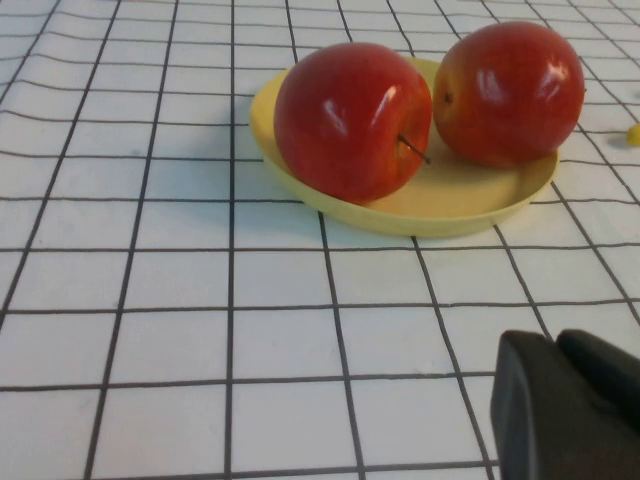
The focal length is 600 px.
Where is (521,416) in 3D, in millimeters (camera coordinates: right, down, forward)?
(28, 23, 84)

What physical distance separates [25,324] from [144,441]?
0.265 ft

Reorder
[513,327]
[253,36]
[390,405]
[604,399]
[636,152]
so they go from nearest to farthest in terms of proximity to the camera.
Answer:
[604,399]
[390,405]
[513,327]
[636,152]
[253,36]

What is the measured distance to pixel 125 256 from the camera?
296mm

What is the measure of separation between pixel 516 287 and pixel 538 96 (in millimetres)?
98

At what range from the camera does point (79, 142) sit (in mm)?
365

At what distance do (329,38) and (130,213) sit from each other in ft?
0.876

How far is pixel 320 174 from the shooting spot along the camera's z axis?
0.307 meters

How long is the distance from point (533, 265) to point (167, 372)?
19.1 cm

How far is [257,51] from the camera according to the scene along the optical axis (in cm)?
47.6

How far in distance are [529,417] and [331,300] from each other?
20.4 cm

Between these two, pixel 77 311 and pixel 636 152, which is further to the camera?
pixel 636 152

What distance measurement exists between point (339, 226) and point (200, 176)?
3.47 inches

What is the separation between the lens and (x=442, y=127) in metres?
0.350

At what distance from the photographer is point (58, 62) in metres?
0.434

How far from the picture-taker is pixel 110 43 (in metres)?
0.466

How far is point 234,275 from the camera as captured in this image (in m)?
0.292

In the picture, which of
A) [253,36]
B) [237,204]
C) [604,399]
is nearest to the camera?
[604,399]

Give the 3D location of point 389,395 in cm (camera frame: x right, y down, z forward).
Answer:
(3.0, 6.0, 24.8)

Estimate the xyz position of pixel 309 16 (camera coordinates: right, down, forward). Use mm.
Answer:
(-6, -206, 537)

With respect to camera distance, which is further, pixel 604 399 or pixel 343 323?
pixel 343 323

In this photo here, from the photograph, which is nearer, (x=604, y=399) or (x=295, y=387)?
(x=604, y=399)

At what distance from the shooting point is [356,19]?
0.540m
